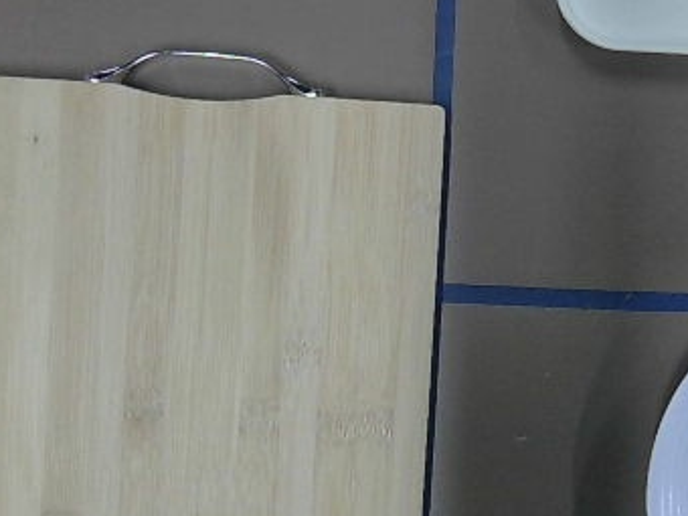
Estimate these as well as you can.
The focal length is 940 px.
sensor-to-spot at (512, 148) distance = 473 mm
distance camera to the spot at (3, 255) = 493 mm
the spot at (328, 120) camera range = 476 mm
